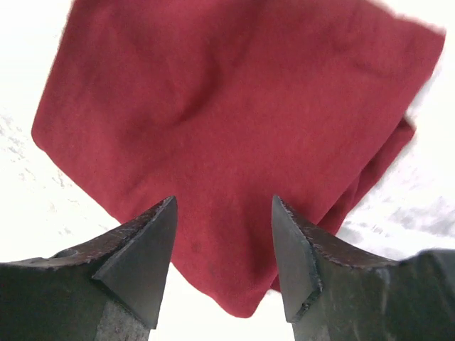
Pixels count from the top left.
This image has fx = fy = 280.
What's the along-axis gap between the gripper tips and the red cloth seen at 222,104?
Roughly 7.0 centimeters
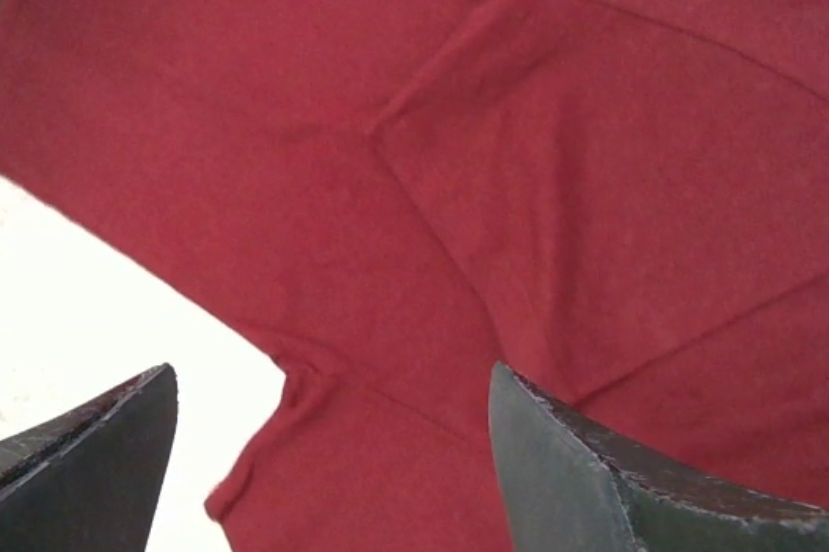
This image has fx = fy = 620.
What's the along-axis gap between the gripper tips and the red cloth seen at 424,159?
Roughly 18.4 centimeters
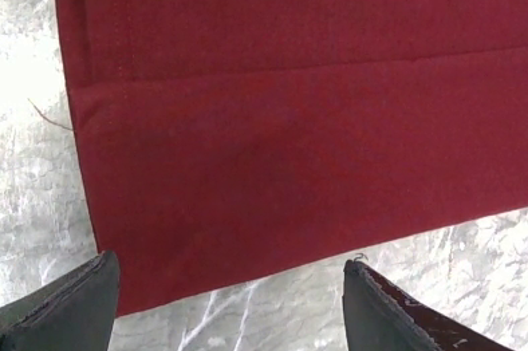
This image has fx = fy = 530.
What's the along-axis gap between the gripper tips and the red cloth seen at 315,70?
Roughly 13.7 centimeters
